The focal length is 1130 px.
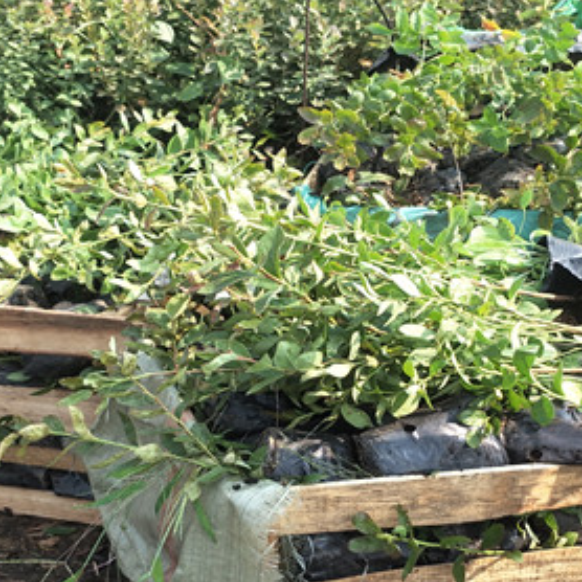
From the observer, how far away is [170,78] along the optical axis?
4.40 m

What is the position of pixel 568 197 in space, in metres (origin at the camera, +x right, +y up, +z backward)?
(0.71, 0.24, -2.95)

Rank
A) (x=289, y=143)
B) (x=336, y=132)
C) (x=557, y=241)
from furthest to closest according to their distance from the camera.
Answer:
1. (x=289, y=143)
2. (x=336, y=132)
3. (x=557, y=241)

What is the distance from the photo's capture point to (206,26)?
14.6 feet

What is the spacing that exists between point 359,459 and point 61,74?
7.88 feet

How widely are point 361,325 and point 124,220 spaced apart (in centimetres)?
110

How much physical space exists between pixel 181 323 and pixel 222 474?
0.41 meters

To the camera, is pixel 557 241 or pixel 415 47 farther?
pixel 415 47

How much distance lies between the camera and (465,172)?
3.40 meters

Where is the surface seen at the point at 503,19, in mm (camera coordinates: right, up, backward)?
(958, 1213, -5254)

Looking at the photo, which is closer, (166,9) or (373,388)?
(373,388)

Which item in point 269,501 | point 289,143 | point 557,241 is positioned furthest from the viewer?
point 289,143

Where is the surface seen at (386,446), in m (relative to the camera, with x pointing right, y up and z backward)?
(0.19, -0.30, -2.18)

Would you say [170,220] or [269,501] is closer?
[269,501]

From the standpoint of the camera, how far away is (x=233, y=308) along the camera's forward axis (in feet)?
8.47

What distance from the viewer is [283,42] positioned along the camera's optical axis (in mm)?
4423

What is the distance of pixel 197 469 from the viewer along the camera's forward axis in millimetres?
2289

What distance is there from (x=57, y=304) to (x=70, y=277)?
0.11 m

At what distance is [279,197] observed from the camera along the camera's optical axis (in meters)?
2.95

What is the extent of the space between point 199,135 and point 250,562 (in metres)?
1.73

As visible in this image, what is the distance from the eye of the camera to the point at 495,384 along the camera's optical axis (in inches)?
88.5

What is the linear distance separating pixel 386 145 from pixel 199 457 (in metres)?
1.30

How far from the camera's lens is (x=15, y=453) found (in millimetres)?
3119
